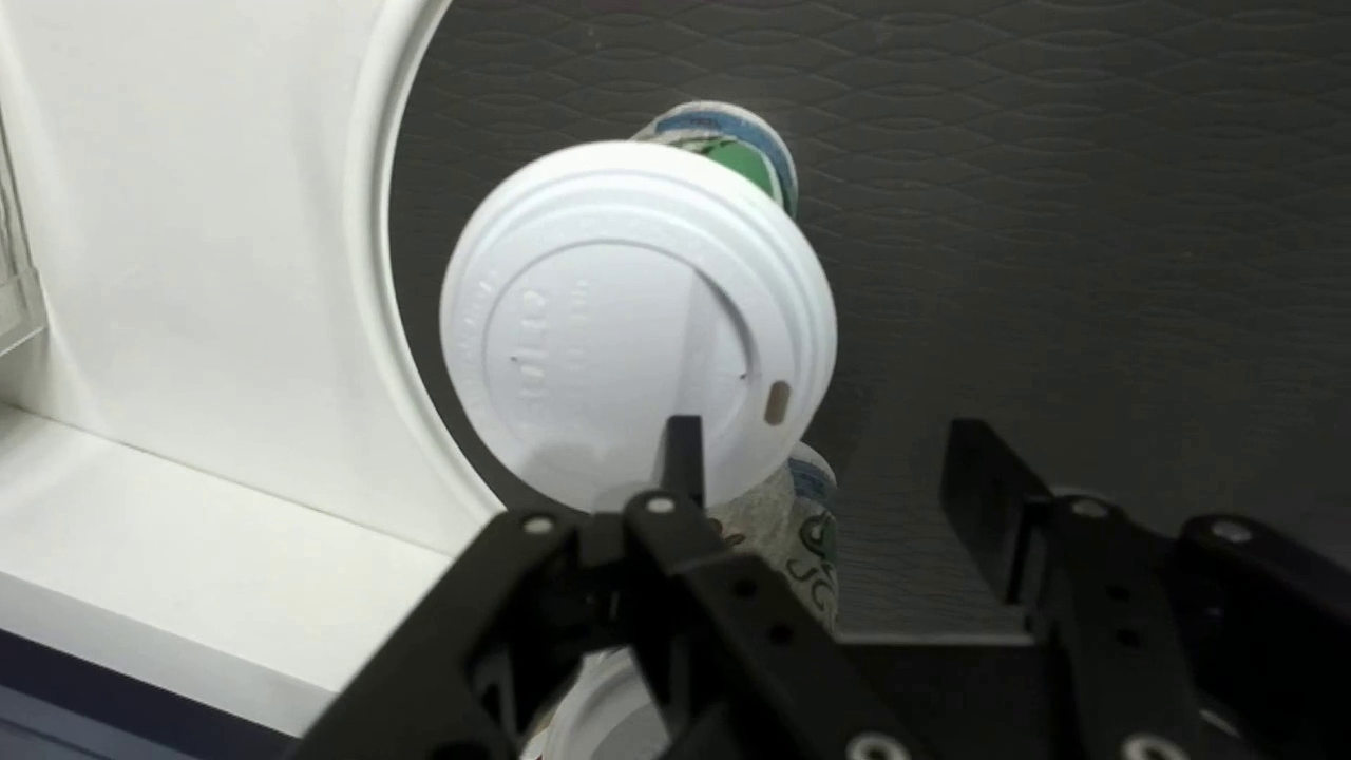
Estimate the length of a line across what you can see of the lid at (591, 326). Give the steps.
Real size ≈ 8.8 cm
Endpoints: (441, 333), (835, 315)
Size in pixels = sqrt((835 - 441)^2 + (333 - 315)^2) = 394 px
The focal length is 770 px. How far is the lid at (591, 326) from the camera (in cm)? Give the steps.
Distance from the camera = focal length * real size / size in pixels = 770 * 8.8 / 394 = 17.2 cm
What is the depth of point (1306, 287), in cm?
24.1
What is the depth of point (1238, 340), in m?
0.257
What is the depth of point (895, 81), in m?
0.236
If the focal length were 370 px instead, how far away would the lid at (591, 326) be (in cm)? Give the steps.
Distance from the camera = focal length * real size / size in pixels = 370 * 8.8 / 394 = 8.3 cm
